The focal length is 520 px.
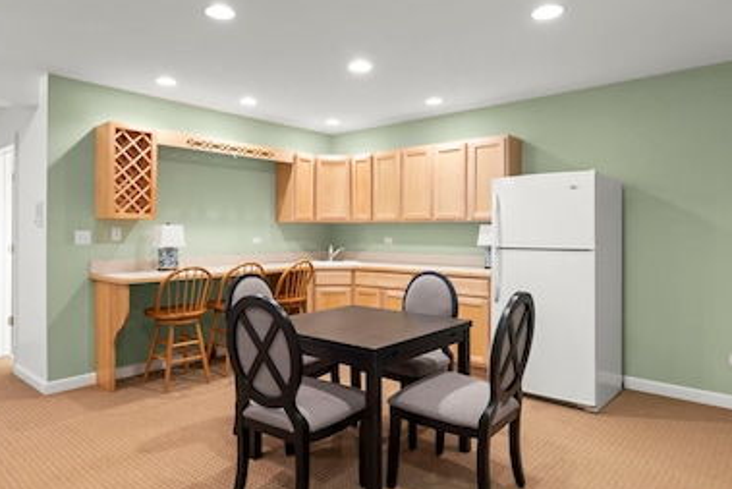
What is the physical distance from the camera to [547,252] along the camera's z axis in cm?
391

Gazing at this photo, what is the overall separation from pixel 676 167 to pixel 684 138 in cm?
22

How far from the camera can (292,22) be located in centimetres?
306

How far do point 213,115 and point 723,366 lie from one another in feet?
15.7

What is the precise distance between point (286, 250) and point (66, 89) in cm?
278

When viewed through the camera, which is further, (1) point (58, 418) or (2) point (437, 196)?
(2) point (437, 196)

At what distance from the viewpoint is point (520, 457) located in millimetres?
2826

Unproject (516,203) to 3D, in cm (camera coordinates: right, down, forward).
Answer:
(115, -32, 405)

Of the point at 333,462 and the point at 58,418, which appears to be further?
the point at 58,418

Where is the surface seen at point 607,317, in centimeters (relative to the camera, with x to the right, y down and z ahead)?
(177, 53, 393)

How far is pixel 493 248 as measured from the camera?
13.6 feet

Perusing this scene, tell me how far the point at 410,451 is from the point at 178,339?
2637mm

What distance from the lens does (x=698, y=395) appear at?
3969 millimetres

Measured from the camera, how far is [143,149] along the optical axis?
435 cm

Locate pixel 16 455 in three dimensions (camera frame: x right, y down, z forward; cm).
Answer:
(-199, 119, 292)

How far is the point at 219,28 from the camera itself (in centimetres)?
313

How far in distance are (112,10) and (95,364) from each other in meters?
2.84

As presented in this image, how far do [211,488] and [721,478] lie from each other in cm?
261

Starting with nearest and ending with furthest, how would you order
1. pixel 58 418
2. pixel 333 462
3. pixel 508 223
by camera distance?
pixel 333 462 → pixel 58 418 → pixel 508 223

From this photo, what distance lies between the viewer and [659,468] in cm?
290

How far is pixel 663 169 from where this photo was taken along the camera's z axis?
4.09m

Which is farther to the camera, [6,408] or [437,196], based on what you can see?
[437,196]

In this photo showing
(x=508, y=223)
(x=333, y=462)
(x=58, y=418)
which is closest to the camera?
(x=333, y=462)
